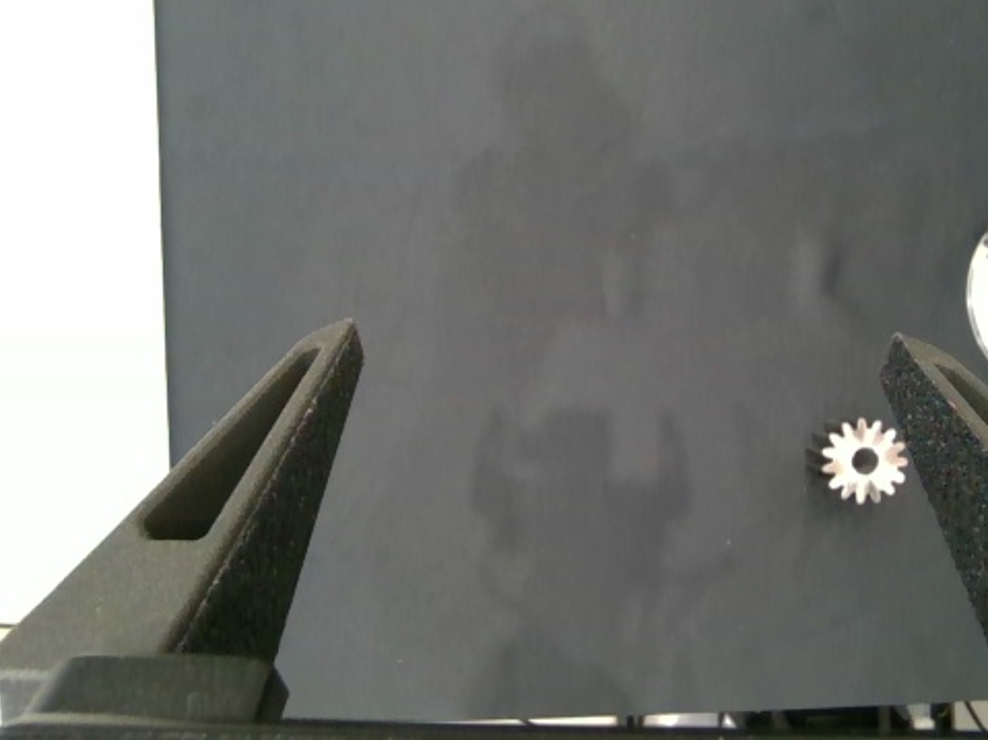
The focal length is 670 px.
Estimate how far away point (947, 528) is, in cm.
10.5
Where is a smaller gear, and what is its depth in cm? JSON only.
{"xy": [867, 462], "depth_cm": 41.7}
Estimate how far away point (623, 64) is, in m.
0.437
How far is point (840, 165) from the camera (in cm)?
43.3
